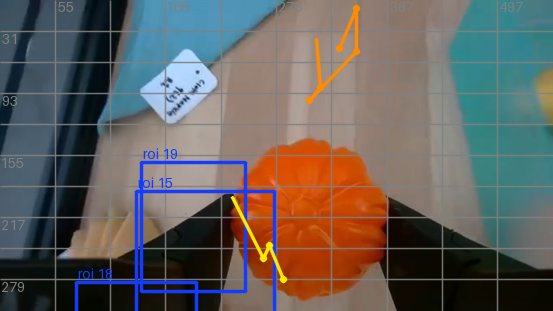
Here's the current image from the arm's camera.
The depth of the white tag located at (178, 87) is 20.6 centimeters.
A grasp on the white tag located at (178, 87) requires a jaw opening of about 5.0 centimeters.
